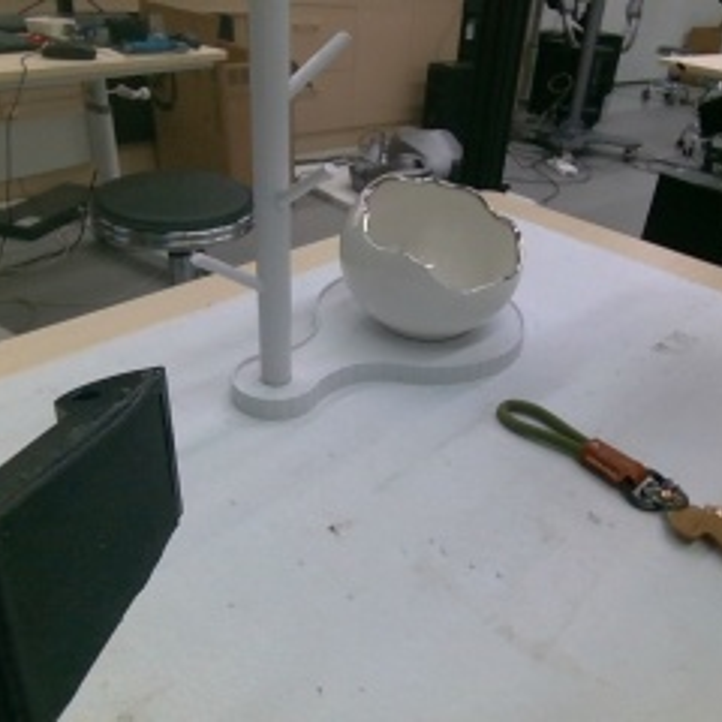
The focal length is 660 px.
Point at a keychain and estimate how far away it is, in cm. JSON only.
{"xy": [717, 524], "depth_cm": 36.2}
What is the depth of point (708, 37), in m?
3.98
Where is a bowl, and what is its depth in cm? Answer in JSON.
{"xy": [464, 254], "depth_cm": 52.5}
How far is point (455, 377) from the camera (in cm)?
47.1
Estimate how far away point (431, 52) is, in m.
3.43
